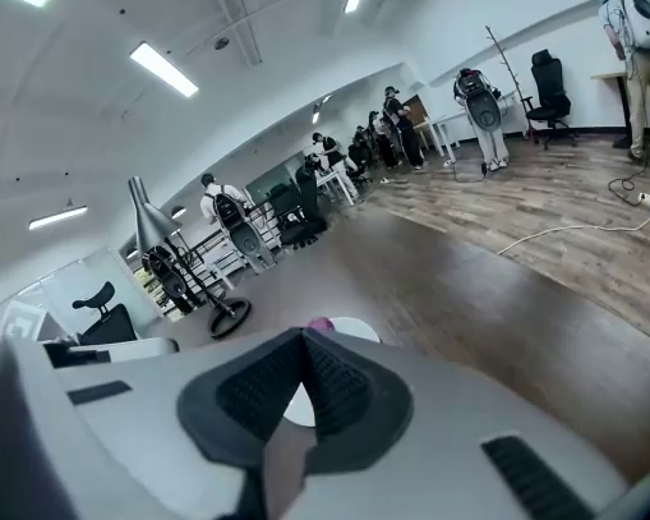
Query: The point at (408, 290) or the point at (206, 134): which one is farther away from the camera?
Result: It's the point at (206, 134).
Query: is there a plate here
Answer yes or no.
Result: yes
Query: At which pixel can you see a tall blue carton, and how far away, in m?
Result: I can't spot any tall blue carton.
